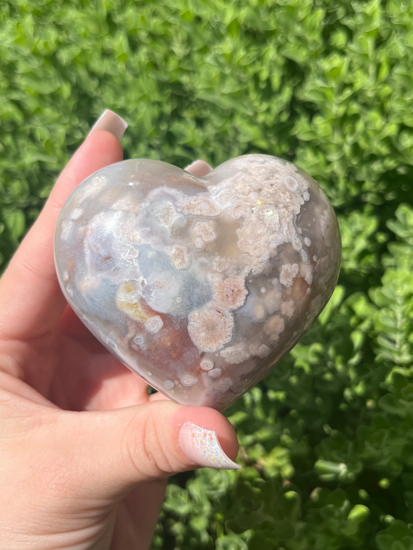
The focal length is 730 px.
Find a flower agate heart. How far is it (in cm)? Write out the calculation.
Pixel: (197, 269)
Edge pixels: (57, 269), (338, 269)
Span in pixels = 338 - 57 = 281 px
True span ~ 8.5 cm
Depth = focal length * true span / span in pixels = 730 * 8.5 / 281 = 22.1 cm
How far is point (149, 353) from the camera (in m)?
0.22
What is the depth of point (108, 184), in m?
0.23
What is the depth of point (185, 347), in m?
0.22
